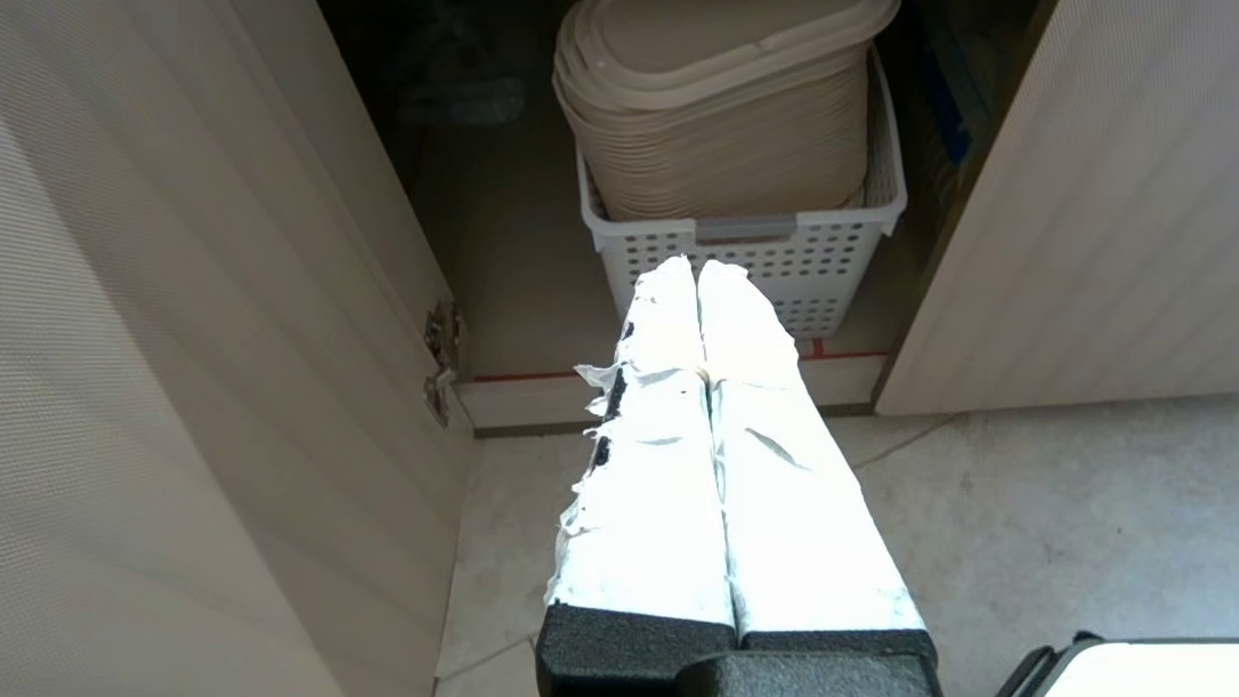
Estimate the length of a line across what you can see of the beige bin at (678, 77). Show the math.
Real span ≈ 22.9 cm
Edges: (555, 84), (866, 68)
Apparent span = √((866 - 555)² + (84 - 68)²) = 311 px
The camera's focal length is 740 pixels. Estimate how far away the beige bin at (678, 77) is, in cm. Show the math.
Depth = focal length · real span / apparent span = 740 · 22.9 / 311 = 54.5 cm
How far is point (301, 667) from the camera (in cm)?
42.4
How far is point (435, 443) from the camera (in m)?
0.635
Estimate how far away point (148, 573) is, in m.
0.311
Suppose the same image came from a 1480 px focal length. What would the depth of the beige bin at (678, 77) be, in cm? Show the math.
Depth = focal length · real span / apparent span = 1480 · 22.9 / 311 = 109.0 cm
